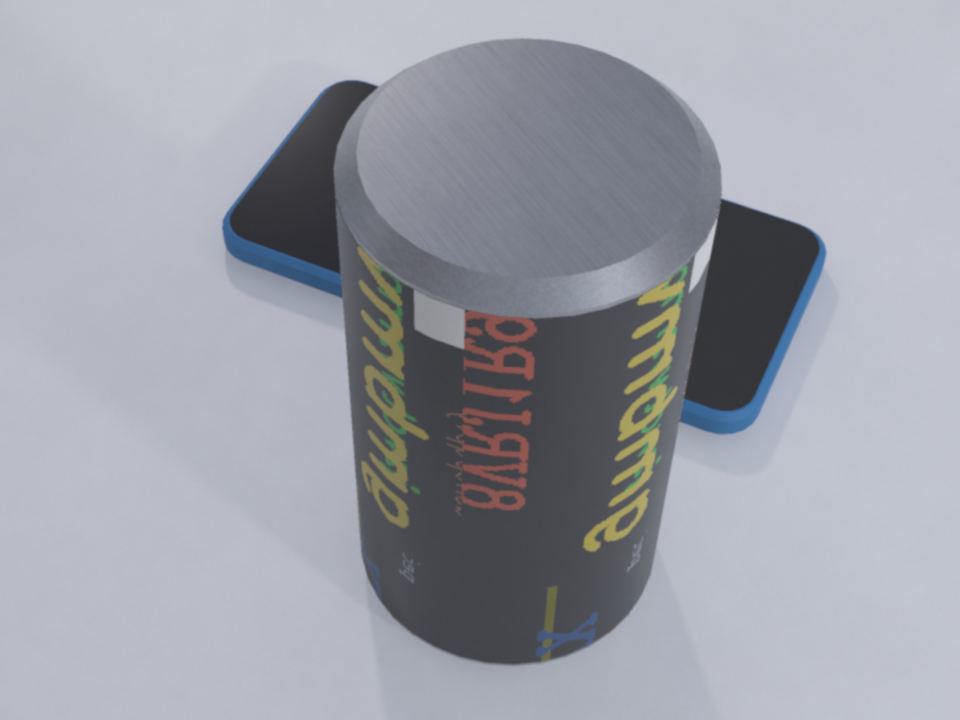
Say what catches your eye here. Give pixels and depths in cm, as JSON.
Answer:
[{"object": "can", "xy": [519, 337], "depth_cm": 26.1}]

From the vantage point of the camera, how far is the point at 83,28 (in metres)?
0.480

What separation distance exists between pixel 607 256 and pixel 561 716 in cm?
12.3

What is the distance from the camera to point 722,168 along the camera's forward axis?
0.447 meters

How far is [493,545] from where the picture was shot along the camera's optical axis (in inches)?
12.17

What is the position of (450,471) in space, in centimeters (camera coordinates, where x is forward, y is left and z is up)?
(29.4, 0.5, -2.0)

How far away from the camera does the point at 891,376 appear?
402 mm

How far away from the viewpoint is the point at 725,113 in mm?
461

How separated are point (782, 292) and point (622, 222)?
15.3 centimetres

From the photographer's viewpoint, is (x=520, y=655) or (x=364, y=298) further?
(x=520, y=655)

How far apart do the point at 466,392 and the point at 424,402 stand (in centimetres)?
1.1

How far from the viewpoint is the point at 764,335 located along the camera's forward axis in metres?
0.399

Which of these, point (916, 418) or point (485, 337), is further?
point (916, 418)

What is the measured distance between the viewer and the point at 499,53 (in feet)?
0.952

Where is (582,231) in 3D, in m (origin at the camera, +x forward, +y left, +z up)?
(0.263, -0.017, 0.021)

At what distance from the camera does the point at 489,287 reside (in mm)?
257

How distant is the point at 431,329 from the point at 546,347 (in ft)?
0.062
